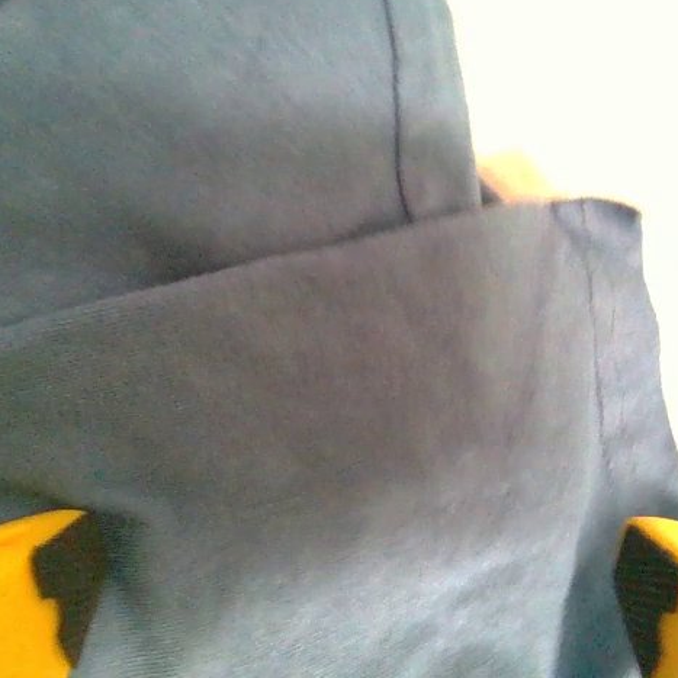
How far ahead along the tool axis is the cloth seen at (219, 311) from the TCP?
Around 2.8 cm forward.
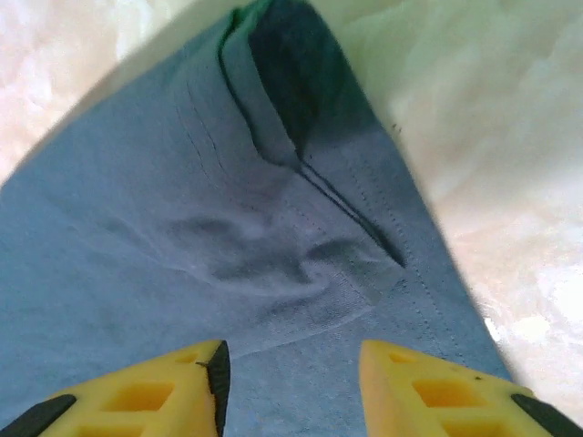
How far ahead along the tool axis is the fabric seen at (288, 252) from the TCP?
Around 6.1 cm forward.
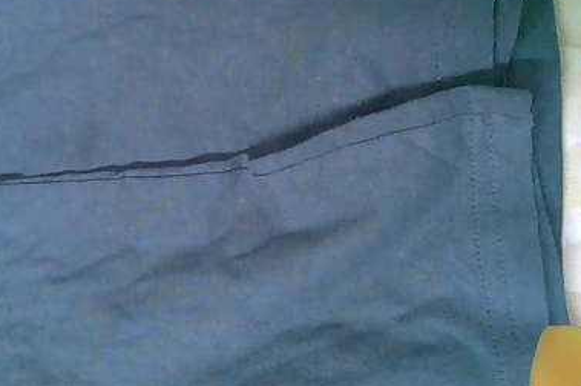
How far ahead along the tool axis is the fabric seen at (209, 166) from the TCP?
Around 14.3 cm forward.
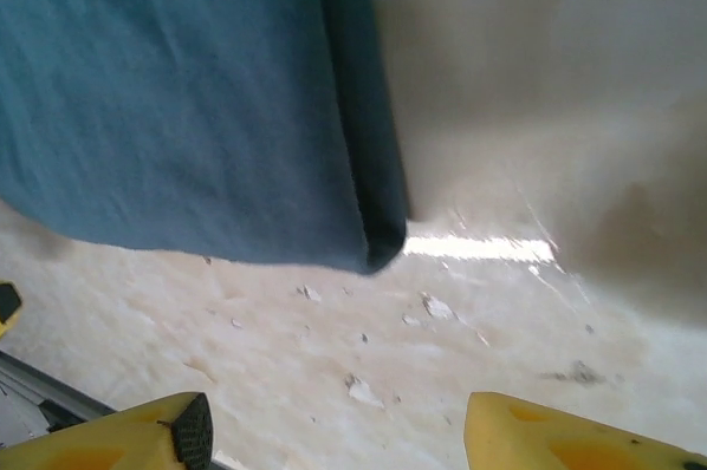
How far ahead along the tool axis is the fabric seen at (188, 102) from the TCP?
Around 6.3 cm forward.
